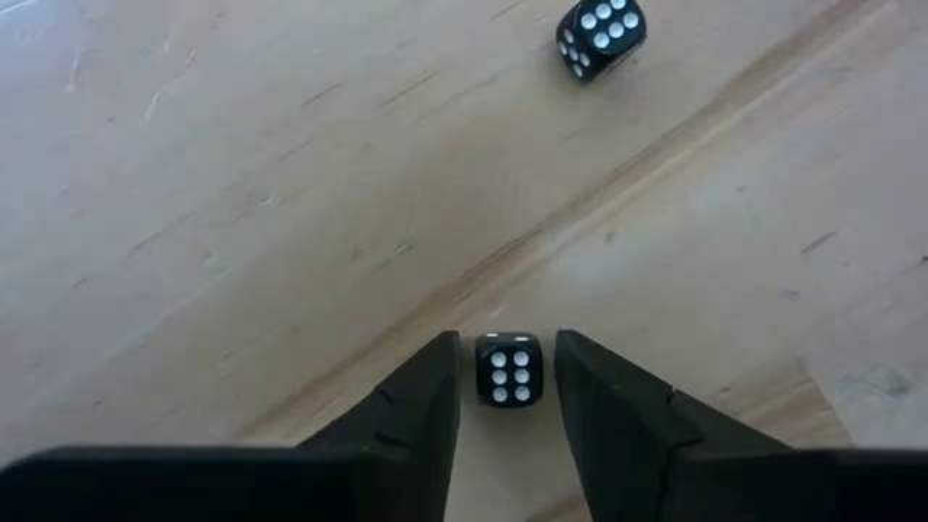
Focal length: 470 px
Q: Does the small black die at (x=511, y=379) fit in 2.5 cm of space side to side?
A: yes
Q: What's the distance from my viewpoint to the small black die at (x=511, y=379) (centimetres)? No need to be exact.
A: 10
